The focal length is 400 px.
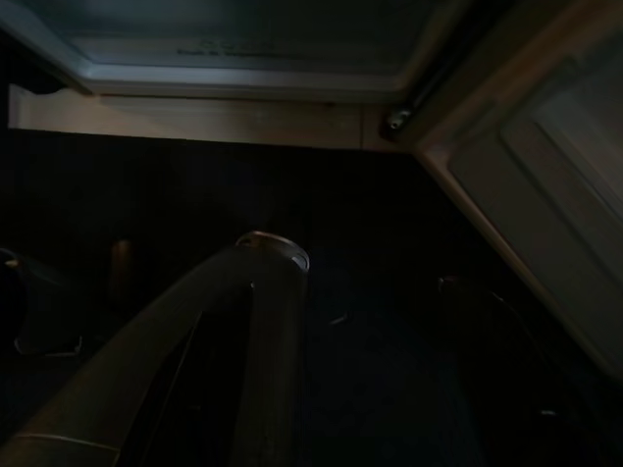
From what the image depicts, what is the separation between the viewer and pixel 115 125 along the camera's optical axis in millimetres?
605

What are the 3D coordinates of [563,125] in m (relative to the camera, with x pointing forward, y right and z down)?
(0.294, 0.188, -0.081)

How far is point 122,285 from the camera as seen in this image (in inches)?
22.52

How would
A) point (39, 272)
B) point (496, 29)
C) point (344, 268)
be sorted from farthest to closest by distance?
point (344, 268)
point (39, 272)
point (496, 29)

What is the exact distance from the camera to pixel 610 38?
19.4cm

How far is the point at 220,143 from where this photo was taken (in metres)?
0.600

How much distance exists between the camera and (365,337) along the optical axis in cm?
60.3

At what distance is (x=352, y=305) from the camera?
60.1 cm

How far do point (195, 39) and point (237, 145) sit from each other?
17.6cm

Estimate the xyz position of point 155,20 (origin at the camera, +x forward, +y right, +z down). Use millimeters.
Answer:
(416, -165, -226)

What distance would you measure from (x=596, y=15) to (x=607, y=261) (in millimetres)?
213

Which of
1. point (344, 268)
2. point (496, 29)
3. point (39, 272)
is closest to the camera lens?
point (496, 29)

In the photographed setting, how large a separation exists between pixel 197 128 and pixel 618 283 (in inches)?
21.72

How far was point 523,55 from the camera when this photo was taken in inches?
9.97

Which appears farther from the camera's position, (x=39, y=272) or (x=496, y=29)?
(x=39, y=272)

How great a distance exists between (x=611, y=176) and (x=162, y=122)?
564 mm

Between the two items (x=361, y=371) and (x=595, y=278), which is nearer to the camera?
(x=595, y=278)

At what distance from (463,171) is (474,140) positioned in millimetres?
58

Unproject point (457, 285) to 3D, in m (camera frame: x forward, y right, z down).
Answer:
(0.101, 0.037, 0.013)

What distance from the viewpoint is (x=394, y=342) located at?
0.604m

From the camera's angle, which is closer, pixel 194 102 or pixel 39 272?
pixel 39 272

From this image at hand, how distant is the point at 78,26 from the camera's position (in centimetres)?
43.3

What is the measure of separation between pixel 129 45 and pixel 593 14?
46.5 centimetres
